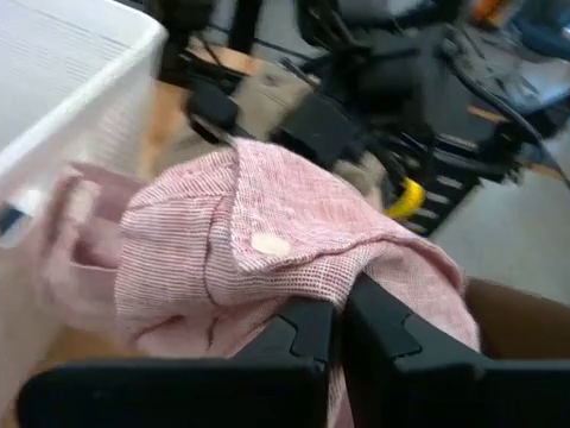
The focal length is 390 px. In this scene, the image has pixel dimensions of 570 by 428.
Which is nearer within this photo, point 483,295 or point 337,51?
point 337,51

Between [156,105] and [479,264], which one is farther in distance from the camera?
[479,264]

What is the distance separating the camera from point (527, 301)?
71.1cm

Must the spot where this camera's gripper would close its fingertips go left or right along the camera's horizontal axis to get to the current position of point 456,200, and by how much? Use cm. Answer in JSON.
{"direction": "right", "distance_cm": 32.4}

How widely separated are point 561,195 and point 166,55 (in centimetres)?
271.5

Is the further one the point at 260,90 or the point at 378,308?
the point at 260,90

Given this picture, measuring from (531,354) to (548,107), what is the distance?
1.390ft

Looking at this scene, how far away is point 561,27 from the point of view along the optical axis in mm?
3083

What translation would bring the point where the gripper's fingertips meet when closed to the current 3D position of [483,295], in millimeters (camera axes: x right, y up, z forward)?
(364, -134, 603)

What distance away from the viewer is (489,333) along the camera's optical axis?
0.68m

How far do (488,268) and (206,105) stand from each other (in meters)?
1.77

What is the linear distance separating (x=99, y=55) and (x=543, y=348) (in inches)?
30.91

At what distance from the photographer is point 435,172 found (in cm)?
71.4

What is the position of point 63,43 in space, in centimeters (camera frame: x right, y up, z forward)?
(-18.0, 13.9, 31.8)

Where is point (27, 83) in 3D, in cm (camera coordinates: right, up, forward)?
(-22.3, 11.3, 33.9)

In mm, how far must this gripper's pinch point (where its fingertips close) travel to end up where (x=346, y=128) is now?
188

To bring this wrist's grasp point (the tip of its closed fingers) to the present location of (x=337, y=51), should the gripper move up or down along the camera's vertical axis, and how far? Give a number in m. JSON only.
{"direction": "up", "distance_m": 0.148}

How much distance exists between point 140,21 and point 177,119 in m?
0.28

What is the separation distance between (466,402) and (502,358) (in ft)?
2.56

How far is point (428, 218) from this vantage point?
784 millimetres

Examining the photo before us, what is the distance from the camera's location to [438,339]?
0.06 meters

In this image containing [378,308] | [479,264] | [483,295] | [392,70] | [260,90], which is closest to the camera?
[378,308]

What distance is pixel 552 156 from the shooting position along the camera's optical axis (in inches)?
109.13

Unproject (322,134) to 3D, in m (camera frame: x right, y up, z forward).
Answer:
(0.027, 0.056, 0.272)

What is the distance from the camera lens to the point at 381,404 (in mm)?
64

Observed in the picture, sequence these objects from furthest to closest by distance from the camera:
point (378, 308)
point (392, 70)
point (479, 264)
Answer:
point (479, 264), point (392, 70), point (378, 308)

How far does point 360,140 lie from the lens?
0.29 m
